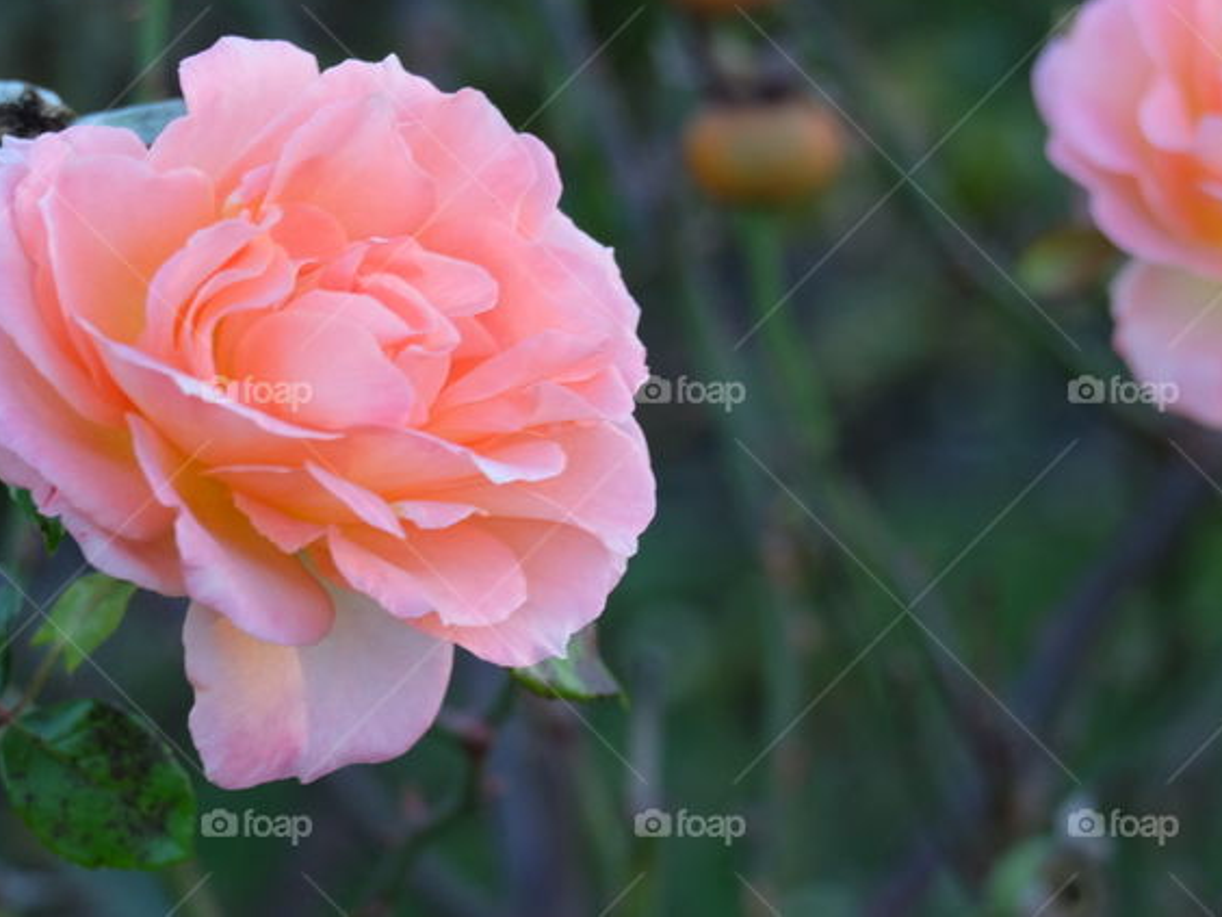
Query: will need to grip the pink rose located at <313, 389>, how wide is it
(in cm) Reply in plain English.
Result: Width-wise, the pink rose located at <313, 389> comes in at 8.7 cm.
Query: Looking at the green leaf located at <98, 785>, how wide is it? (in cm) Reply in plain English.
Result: The green leaf located at <98, 785> is approximately 2.1 cm in width.
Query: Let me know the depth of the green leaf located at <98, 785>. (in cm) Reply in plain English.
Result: The green leaf located at <98, 785> lies at roughly 45.0 cm from the camera.
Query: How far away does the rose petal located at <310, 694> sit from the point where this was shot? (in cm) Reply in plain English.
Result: The range from the camera to the rose petal located at <310, 694> is 43.1 cm.
